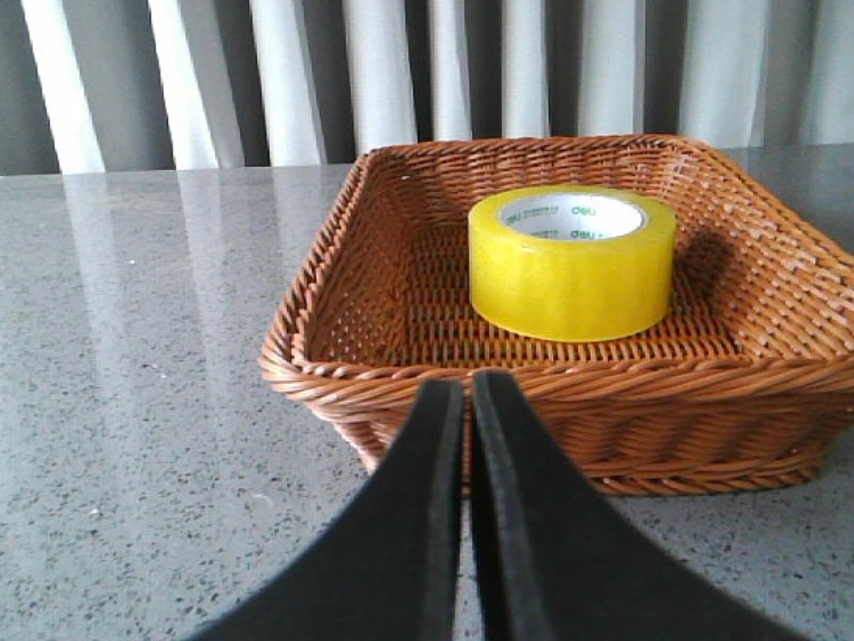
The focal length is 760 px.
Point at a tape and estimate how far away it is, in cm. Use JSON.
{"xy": [569, 259], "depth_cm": 37.1}
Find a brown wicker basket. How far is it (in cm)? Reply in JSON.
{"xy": [784, 337], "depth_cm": 34.9}
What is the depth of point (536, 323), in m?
0.394
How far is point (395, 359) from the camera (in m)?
0.384
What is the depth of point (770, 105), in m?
0.787
